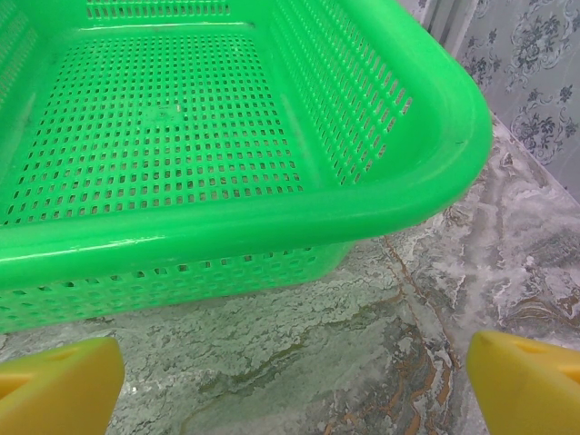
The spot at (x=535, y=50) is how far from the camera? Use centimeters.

Close to 33.0 centimeters.

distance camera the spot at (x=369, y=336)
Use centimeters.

I'd estimate 16.6 centimeters.

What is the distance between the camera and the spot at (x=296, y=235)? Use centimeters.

About 8.6 centimeters.

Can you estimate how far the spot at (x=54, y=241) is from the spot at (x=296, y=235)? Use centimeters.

Approximately 5.3 centimeters.

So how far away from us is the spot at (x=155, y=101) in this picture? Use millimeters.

Maybe 271 millimeters.

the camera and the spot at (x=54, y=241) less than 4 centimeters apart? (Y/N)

N.

